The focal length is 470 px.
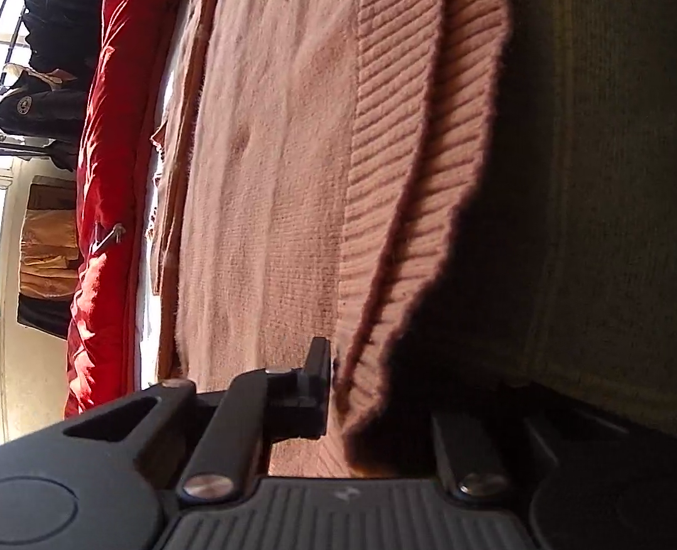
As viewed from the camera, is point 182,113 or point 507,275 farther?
point 182,113

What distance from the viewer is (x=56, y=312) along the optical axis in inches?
65.70

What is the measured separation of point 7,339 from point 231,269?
246.3 centimetres

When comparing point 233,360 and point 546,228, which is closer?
point 546,228

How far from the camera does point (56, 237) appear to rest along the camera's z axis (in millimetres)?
1627

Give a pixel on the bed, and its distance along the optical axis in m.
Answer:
(635, 98), 0.090 m

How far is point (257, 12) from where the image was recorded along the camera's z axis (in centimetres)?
29.4

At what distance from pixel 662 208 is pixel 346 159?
4.52 inches

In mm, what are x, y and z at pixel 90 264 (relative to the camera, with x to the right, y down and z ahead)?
(-494, -14, 841)

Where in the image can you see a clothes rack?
(57, 22)

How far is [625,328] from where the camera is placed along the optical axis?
92mm

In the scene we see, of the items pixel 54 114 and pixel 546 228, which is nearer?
pixel 546 228

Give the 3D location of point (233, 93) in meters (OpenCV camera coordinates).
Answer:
(-0.076, -0.129, 0.312)

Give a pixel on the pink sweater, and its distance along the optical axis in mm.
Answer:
(277, 79), 252 mm

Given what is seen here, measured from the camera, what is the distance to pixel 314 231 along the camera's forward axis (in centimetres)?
18.9

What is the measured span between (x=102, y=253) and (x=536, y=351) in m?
0.856

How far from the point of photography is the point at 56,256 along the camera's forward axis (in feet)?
5.357

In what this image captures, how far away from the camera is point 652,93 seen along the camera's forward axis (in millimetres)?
87

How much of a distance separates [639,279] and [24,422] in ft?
9.249

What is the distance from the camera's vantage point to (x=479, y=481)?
0.063m
